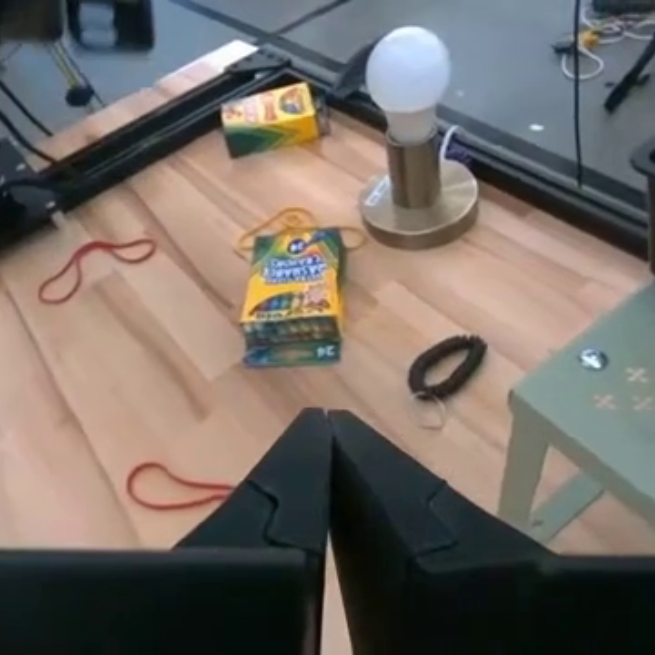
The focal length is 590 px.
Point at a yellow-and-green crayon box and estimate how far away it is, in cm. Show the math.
Pixel: (273, 119)
Edge pixels: (225, 132), (324, 107)
Size in the image = √((324 - 225)² + (132 - 107)²) = 102 px
Real size ≈ 10.8 cm
Distance = focal length · real size / size in the image = 590 · 10.8 / 102 = 62.5 cm
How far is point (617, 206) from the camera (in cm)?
43.3
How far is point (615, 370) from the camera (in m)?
0.197
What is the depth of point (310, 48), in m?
2.649
